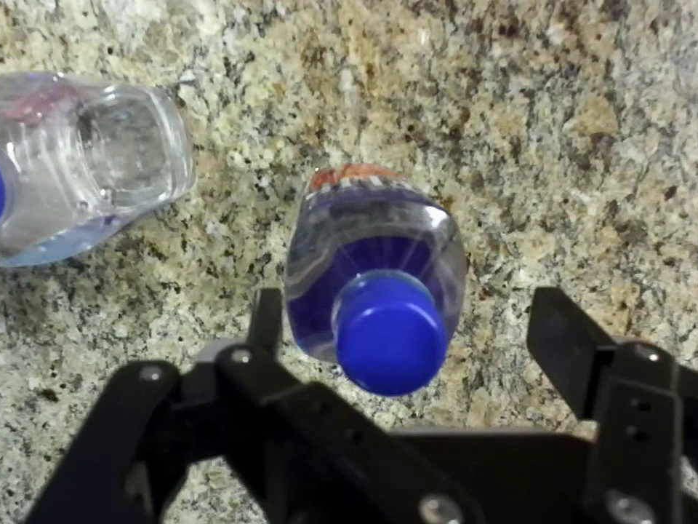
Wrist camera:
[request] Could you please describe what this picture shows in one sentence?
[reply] A black gripper with its jaws open is positioned over a speckled stone surface, with a clear, blue-capped bottle between the jaws and another clear container at the left edge.
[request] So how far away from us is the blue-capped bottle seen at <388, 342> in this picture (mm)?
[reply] 141
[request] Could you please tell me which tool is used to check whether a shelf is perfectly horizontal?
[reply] A spirit level.
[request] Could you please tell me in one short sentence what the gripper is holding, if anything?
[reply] The gripper does not appear to be holding anything, as its jaws are open.
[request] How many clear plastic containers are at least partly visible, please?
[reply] Two containers.
